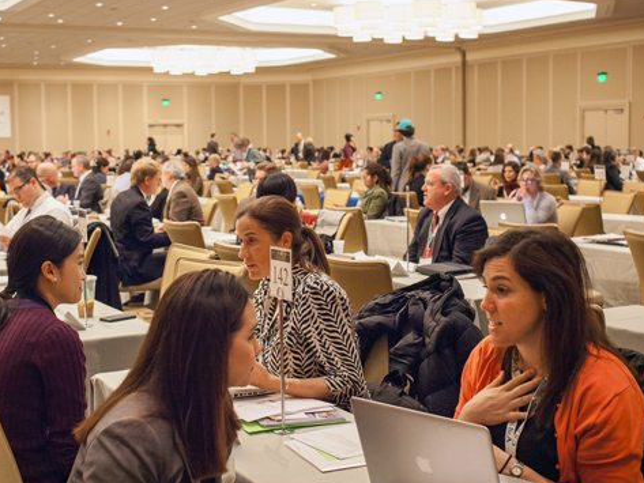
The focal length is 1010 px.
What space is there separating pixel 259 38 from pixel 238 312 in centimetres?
2103

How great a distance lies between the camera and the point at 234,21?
2047 centimetres

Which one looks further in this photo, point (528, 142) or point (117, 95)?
point (117, 95)

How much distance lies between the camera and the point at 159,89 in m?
33.5

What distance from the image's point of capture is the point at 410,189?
36.1ft

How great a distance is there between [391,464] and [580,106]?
73.8 feet

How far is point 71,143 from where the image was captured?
106 ft

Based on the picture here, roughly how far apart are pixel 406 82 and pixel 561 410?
2684cm

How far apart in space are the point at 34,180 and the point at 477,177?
8898mm

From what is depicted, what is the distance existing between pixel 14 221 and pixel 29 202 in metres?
0.46

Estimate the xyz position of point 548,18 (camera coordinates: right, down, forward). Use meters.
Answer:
(4.73, -4.68, 21.45)

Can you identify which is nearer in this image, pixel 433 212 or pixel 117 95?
pixel 433 212

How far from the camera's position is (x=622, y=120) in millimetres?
22698

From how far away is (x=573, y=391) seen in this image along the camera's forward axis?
2346mm

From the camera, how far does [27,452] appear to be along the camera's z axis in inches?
108

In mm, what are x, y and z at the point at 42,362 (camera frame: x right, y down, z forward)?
(-779, 339, 2777)

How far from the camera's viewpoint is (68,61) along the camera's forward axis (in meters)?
29.1

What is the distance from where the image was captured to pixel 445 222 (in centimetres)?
627

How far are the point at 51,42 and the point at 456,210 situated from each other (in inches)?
736

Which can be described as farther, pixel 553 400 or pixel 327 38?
pixel 327 38

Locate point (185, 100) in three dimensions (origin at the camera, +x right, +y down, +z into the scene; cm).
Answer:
(-461, -480, 3396)

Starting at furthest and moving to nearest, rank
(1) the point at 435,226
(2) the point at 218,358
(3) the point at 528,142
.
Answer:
(3) the point at 528,142, (1) the point at 435,226, (2) the point at 218,358

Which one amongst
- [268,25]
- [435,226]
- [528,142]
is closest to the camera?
[435,226]
